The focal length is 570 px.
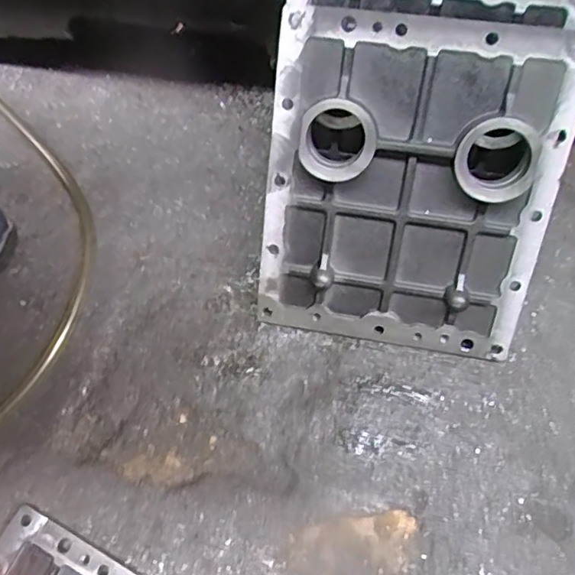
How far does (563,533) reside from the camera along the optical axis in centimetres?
45.1

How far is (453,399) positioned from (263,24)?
36.6 centimetres

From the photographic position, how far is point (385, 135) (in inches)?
17.78

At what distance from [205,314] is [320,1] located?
0.920 ft

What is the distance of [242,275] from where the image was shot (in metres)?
0.547

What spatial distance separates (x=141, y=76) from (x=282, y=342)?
0.347 meters

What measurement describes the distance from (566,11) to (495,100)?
0.077m

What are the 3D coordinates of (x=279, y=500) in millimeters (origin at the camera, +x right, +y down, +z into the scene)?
(-7, 175, 470)

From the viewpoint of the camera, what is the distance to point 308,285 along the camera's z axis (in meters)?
0.507

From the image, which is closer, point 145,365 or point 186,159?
point 145,365

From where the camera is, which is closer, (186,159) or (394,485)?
(394,485)

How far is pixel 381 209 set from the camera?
0.472 meters

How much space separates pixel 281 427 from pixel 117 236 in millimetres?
247

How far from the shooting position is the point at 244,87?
625 mm

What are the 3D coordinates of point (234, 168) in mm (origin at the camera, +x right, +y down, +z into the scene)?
(-56, -125, 602)

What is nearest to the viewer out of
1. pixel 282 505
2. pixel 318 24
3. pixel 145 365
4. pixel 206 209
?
pixel 318 24

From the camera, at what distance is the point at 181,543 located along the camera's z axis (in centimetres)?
45.6

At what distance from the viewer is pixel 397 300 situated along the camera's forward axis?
49.8cm

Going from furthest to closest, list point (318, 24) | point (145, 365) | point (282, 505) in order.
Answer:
point (145, 365) > point (282, 505) > point (318, 24)

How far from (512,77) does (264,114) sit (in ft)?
0.906

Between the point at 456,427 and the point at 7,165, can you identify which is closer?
the point at 456,427

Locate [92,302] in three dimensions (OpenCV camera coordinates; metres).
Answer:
(-0.184, 0.014, 0.537)

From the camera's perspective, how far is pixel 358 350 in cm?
50.9
